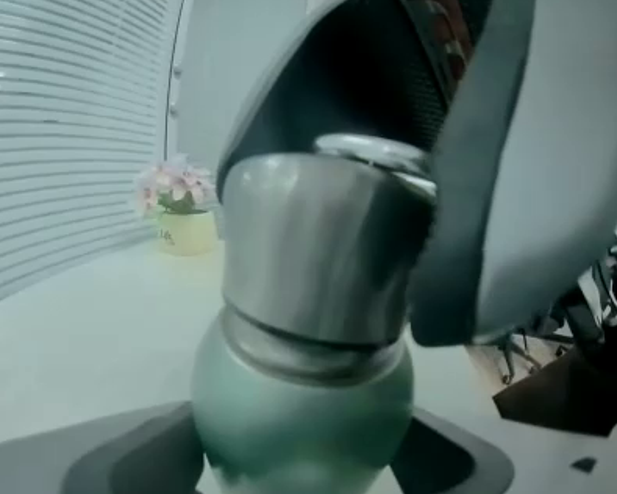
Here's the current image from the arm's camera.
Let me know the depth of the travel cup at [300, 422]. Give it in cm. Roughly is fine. 6 centimetres
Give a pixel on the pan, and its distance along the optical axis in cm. no pan in view
